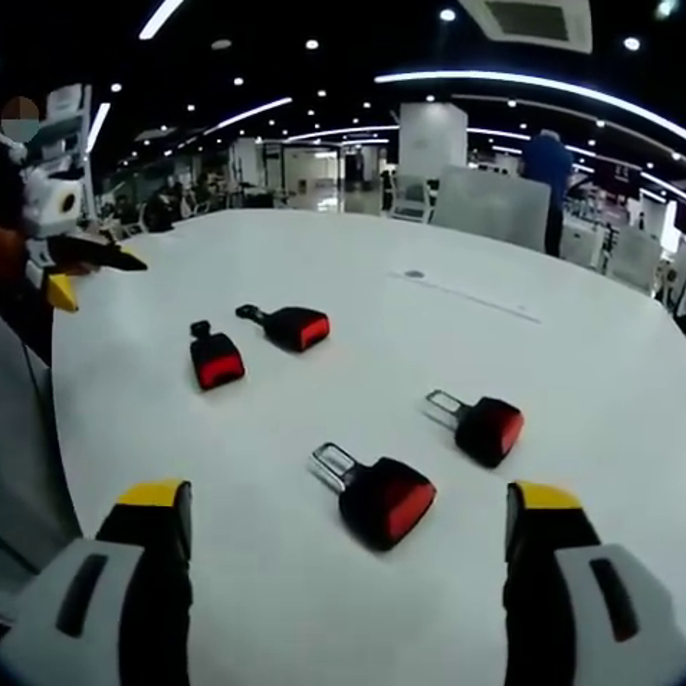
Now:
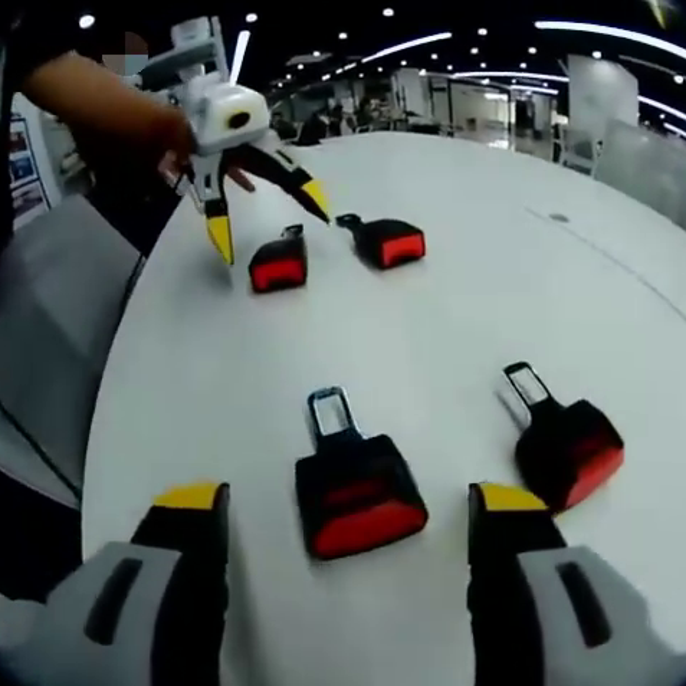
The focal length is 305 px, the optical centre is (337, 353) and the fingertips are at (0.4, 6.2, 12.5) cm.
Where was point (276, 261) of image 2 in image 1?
[216, 360]
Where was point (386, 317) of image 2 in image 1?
[322, 386]
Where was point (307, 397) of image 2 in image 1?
[311, 455]
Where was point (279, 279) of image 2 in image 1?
[222, 375]
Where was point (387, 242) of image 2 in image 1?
[303, 329]
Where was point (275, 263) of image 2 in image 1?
[216, 362]
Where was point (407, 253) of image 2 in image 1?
[318, 334]
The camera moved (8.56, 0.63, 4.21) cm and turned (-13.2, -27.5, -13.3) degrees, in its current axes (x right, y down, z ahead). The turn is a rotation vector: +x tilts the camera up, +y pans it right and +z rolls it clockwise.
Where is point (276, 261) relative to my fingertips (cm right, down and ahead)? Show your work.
In image 1: (216, 360)
Lens distortion: small
With the camera's turn undone = (216, 360) rotated by (13.2, 27.5, 13.3) degrees = (376, 280)
Disparity in x = 376 - 276 = 100 px
Pixels from centre = 376 - 337 = 39 px
Depth = (focal length * move right - pixels from centre * move ahead) / disparity = (305 * 8.56 - 39 * 4.21) / 100 = (2610.8 - 164.19) / 100 = 2446.61 / 100 = 24.5 cm
Right of the camera ~ -5.1 cm
Down from the camera ~ -7.8 cm
From the fingertips = (right, down, depth) - fingertips = (-5.1, -7.8, 24.5) - (0.4, 6.2, 12.5) = (-5.5, -14.0, 12.0) cm
Between the fingers? no
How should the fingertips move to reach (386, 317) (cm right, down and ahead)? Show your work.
In image 1: (322, 386)
Lens distortion: small
With the camera's turn undone = (322, 386) rotated by (13.2, 27.5, 13.3) degrees = (477, 328)
Disparity in x = 477 - 386 = 91 px
Pixels from centre = 477 - 337 = 140 px
Depth = (focal length * move right - pixels from centre * move ahead) / disparity = (305 * 8.56 - 140 * 4.21) / 91 = (2610.8 - 589.4) / 91 = 2021.4 / 91 = 22.2 cm
Right of the camera = (x - centre x) * depth / focal length = (386 - 337) * 22.2 / 305 = 3.6 cm
Down from the camera = (y - centre y) * depth / focal length = (317 - 353) * 22.2 / 305 = -2.6 cm
From the fingertips = (right, down, depth) - fingertips = (3.6, -2.6, 22.2) - (0.4, 6.2, 12.5) = (3.2, -8.8, 9.7) cm
Between the fingers? no
